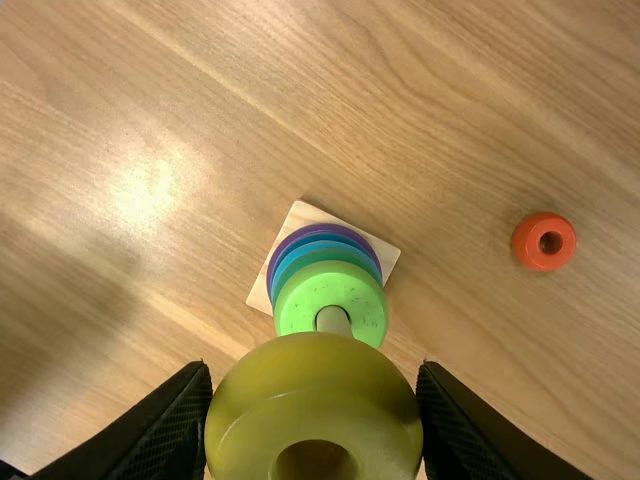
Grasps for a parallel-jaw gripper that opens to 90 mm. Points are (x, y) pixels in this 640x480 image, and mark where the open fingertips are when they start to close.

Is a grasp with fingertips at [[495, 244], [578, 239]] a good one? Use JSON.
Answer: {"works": true}

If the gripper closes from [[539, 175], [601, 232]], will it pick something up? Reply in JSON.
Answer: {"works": false, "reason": "misses"}

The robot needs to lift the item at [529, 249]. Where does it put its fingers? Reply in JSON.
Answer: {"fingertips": [[526, 280], [548, 198]]}

